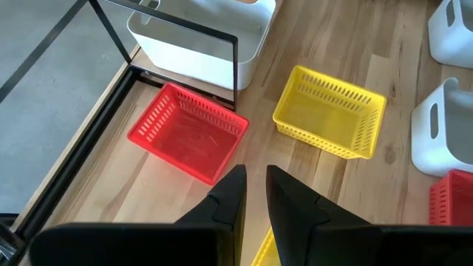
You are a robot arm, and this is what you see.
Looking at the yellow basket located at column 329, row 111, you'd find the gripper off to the left in this shot.
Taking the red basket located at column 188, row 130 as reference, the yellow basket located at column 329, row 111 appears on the right side in the photo.
